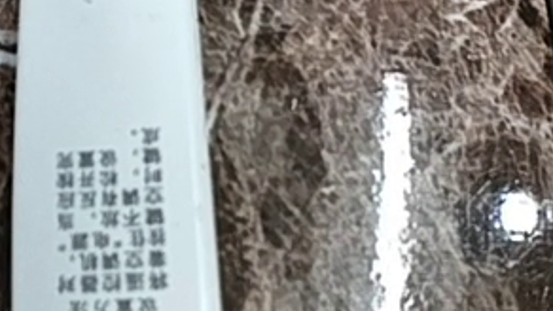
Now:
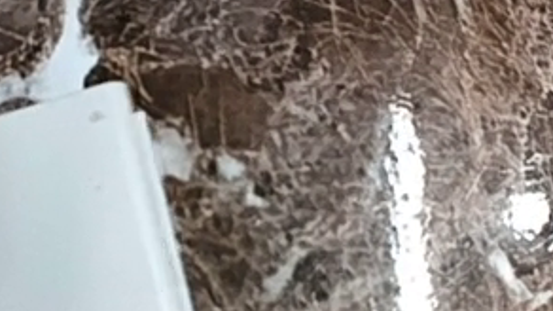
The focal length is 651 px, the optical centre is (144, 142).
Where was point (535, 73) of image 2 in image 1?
out of view
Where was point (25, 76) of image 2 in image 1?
out of view
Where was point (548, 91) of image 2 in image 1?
out of view
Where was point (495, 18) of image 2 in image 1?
out of view
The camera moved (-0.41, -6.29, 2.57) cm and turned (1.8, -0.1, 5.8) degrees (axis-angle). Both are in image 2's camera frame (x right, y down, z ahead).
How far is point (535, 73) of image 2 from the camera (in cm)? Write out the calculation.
In image 1: out of view, so can't triangulate
Depth ≈ 12.0 cm
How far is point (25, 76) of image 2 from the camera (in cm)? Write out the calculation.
In image 1: out of view, so can't triangulate
Depth ≈ 13.1 cm
